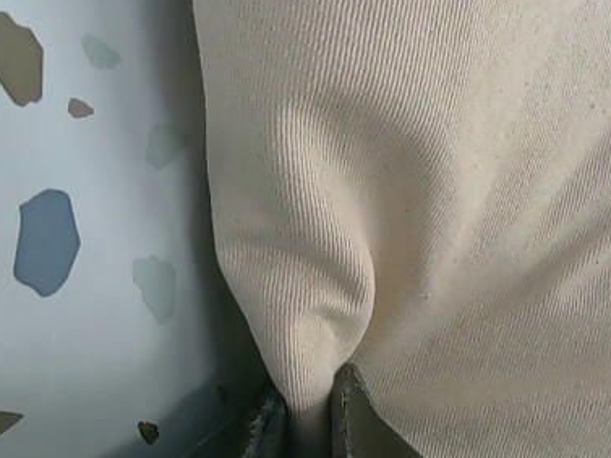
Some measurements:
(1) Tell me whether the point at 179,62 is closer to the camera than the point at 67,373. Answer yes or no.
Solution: no
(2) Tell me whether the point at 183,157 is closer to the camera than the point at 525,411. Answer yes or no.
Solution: yes
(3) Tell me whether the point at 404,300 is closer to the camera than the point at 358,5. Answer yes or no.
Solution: no
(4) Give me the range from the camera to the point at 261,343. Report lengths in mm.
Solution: 123
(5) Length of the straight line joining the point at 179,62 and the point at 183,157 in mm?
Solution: 18
